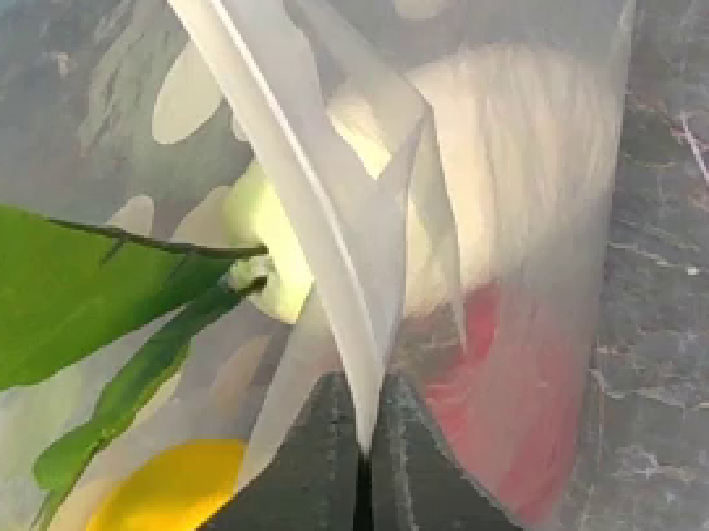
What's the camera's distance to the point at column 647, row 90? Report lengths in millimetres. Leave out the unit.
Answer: 361
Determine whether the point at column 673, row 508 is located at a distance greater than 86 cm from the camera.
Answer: no
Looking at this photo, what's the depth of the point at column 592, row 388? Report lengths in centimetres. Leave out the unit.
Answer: 35.3
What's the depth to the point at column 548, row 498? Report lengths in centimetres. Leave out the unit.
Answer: 34.6
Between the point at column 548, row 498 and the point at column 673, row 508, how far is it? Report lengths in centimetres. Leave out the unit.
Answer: 4.0
